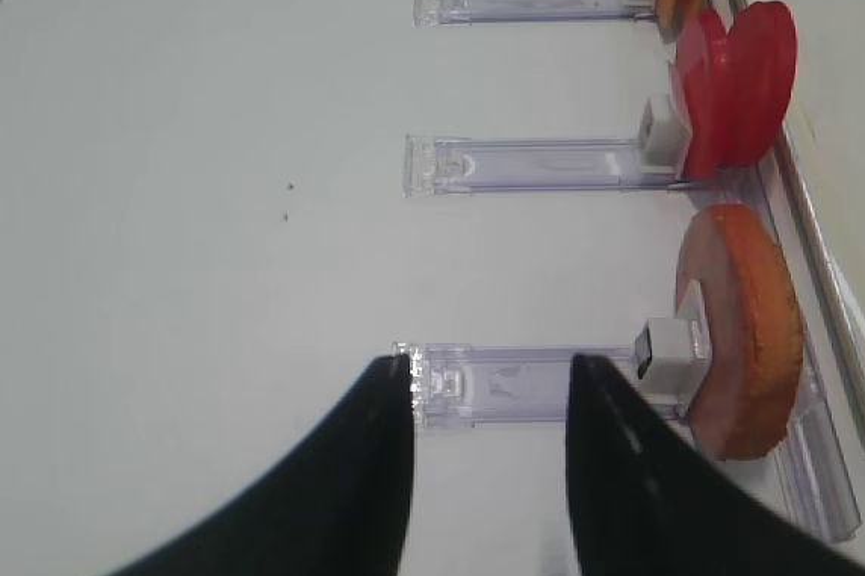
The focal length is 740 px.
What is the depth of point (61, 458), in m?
0.315
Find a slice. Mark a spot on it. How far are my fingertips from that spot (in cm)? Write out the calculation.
Where the fingertips would meet: at (491, 384), depth ≈ 12.1 cm
Slice: at (741, 408), depth ≈ 24.9 cm
Ahead = object depth − fingertip depth = 24.9 − 12.1 = 12.8 cm
Right of the fingertips ≈ 8.4 cm
Down from the fingertips ≈ 3.7 cm
Distance = √(ahead² + right² + down²) = √(12.8² + 8.4² + 3.7²) = 15.8 cm
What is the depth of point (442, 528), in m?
0.297
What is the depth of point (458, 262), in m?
0.370
